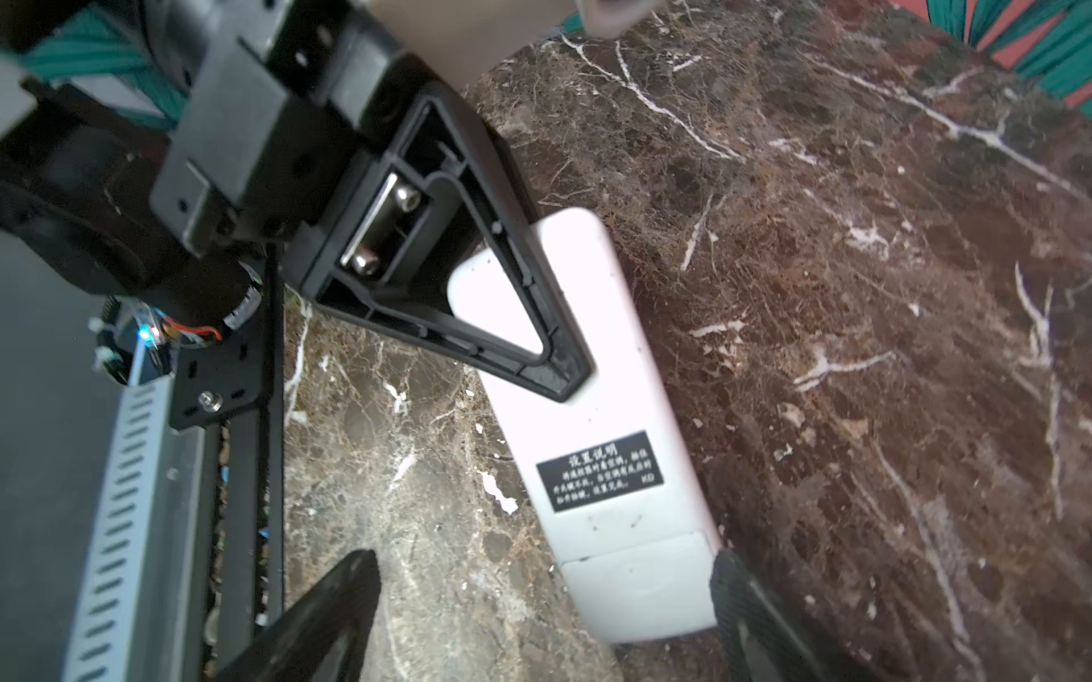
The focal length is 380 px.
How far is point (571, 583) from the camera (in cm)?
13.1
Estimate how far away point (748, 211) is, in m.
0.322
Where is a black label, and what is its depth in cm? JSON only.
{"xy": [604, 472], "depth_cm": 12.0}
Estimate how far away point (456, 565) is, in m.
0.227
